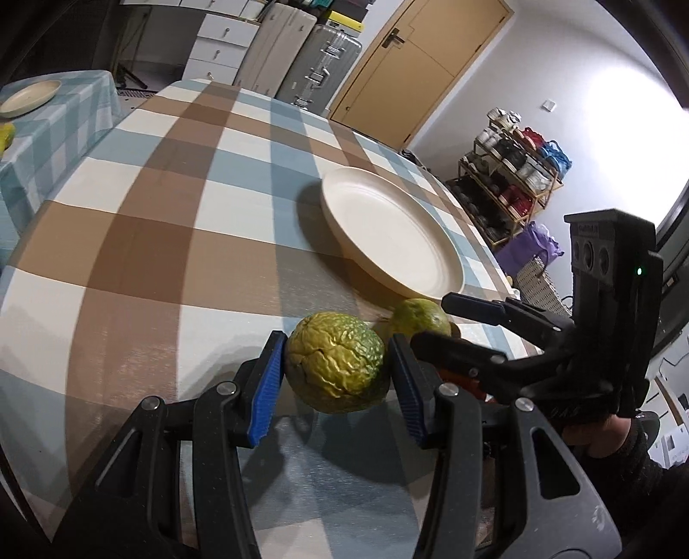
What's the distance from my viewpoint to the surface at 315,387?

9 centimetres

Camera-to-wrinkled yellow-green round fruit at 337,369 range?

9 centimetres

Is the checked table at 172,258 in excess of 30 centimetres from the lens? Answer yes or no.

no

